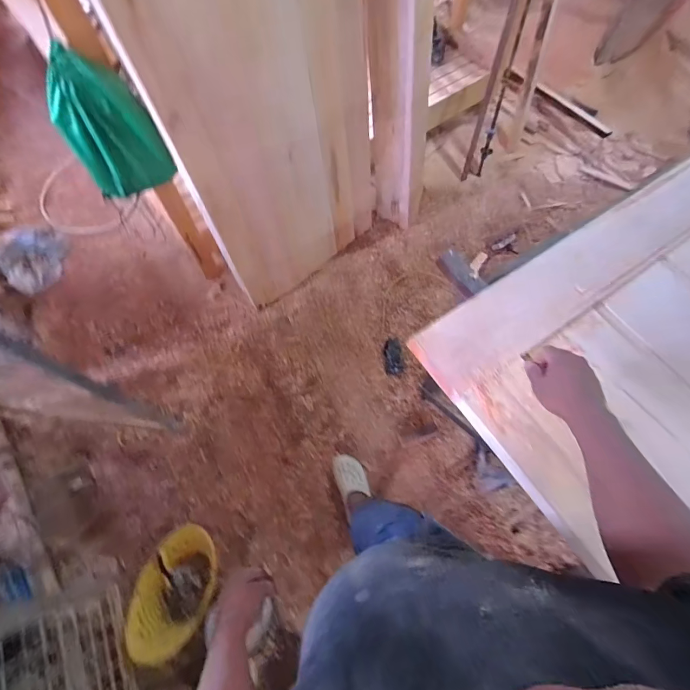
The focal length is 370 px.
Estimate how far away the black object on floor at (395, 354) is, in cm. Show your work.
Edge pixels: (389, 337), (396, 376)
Real size ≈ 17.2 cm
Size in the image = √((396 - 389)² + (376 - 337)²) = 40 px
Distance from the camera = focal length × real size / size in the image = 370 × 17.2 / 40 = 159.1 cm
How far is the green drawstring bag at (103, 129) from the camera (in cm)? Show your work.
Edge pixels: (49, 42), (153, 188)
Real size ≈ 48.4 cm
Size in the image = √((153 - 49)² + (188 - 42)²) = 179 px
Distance from the camera = focal length × real size / size in the image = 370 × 48.4 / 179 = 100.0 cm
